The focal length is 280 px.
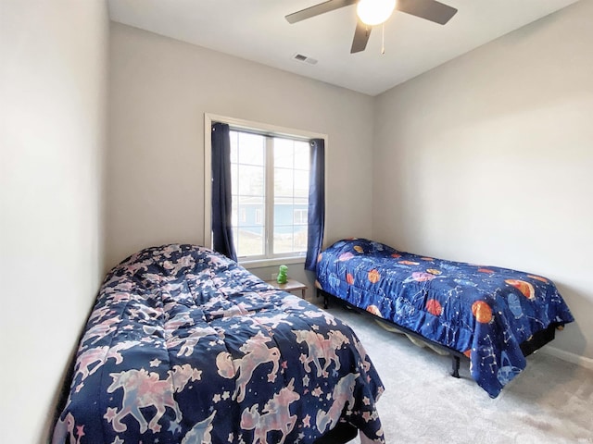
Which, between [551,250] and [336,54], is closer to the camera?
[551,250]

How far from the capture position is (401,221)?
3.66 metres

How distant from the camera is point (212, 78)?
2912mm

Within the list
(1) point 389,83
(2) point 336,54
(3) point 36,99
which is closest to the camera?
(3) point 36,99

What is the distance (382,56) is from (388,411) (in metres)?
3.23

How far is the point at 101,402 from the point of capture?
2.82 feet

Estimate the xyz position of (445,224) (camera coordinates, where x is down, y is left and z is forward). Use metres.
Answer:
(0.03, -1.70, 3.16)

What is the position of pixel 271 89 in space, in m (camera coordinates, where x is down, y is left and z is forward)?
(-1.55, 0.29, 3.23)

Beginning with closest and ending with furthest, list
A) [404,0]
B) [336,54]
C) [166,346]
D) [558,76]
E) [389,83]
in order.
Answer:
1. [166,346]
2. [404,0]
3. [558,76]
4. [336,54]
5. [389,83]

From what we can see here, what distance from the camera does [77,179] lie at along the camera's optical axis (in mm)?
1285

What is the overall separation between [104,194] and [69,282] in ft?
4.51

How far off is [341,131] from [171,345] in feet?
11.0

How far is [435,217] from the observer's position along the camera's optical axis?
326 cm

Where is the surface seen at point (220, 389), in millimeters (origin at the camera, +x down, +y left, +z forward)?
(603, 274, 994)

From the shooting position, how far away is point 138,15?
2385 mm

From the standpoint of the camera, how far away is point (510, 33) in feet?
8.44

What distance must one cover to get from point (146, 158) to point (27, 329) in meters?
2.26

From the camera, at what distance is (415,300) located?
2270 mm

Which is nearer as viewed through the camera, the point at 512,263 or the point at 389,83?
the point at 512,263

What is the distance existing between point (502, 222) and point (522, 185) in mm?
373

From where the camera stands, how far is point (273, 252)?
11.1 feet

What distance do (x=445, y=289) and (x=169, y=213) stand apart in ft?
8.35
